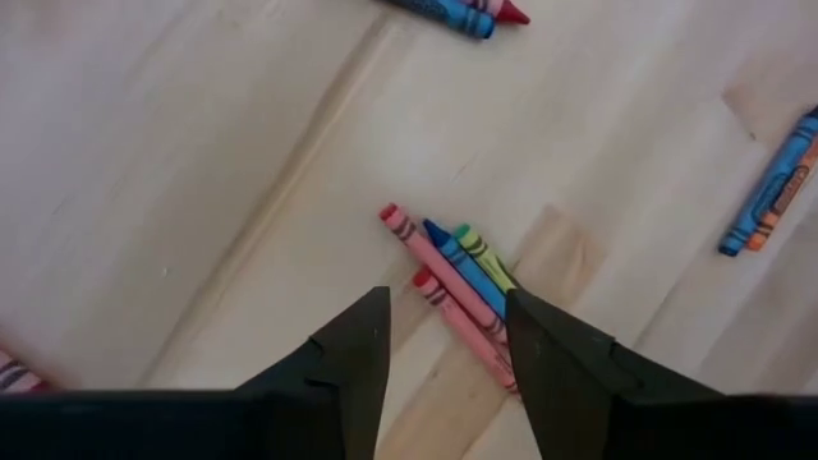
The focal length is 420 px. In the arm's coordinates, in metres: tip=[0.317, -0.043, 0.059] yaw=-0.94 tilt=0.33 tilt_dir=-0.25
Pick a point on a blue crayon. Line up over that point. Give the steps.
Blue crayon: at (782, 166)
Spot straight below the gripper: (397, 259)
Offset right in the picture ≈ 0.197 m
Offset up in the picture ≈ 0.038 m
Picture right, in the arm's axes = (cos(yaw), sin(yaw)) = (cos(-0.94), sin(-0.94)) = (0.590, -0.808)
Picture up, in the arm's axes = (-sin(yaw), cos(yaw)) = (0.808, 0.590)
Move = offset right * picture right + offset up * picture up = 0.197 * (0.590, -0.808) + 0.038 * (0.808, 0.590) = (0.147, -0.137) m
Goal = tip + move = (0.317, -0.043) + (0.147, -0.137) = (0.464, -0.180) m
Length of the move = sqrt(0.147^2 + (-0.137)^2) = 0.201 m
Lined up before moving (within 0.02 m)? 0.201 >= 0.02, so no
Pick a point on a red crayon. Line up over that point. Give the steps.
Red crayon: at (396, 219)
Spot straight below the gripper: (397, 259)
Offset right in the picture ≈ 0.000 m
Offset up in the picture ≈ 0.017 m
Picture right, in the arm's axes = (cos(yaw), sin(yaw)) = (cos(-0.94), sin(-0.94)) = (0.590, -0.808)
Picture up, in the arm's axes = (-sin(yaw), cos(yaw)) = (0.808, 0.590)
Move = offset right * picture right + offset up * picture up = 0.000 * (0.590, -0.808) + 0.017 * (0.808, 0.590) = (0.014, 0.010) m
Goal = tip + move = (0.317, -0.043) + (0.014, 0.010) = (0.331, -0.033) m
Length of the move = sqrt(0.014^2 + 0.010^2) = 0.017 m
Lined up before moving (within 0.02 m)? 0.017 < 0.02, so yes
